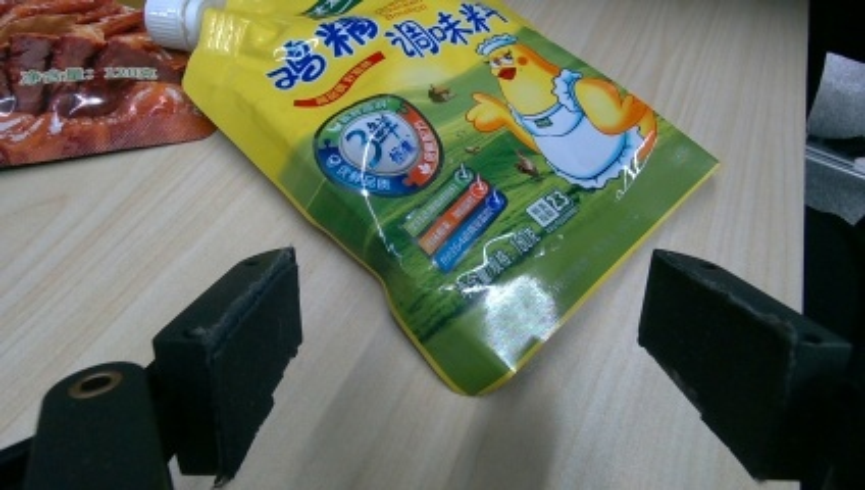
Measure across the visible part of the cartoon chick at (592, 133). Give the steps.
Actual size ≈ 5.8 cm
Opposite edges: (501, 88), (643, 159)
Size in pixels = √((643 - 501)² + (159 - 88)²) = 159 px
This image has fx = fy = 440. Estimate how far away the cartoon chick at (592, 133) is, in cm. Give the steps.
Depth = focal length × actual size / size in pixels = 440 × 5.8 / 159 = 16.1 cm
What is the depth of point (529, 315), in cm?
12.9
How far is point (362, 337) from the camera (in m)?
0.130
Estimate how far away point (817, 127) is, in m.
1.200
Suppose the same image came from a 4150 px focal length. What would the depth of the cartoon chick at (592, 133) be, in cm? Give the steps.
Depth = focal length × actual size / size in pixels = 4150 × 5.8 / 159 = 151.4 cm
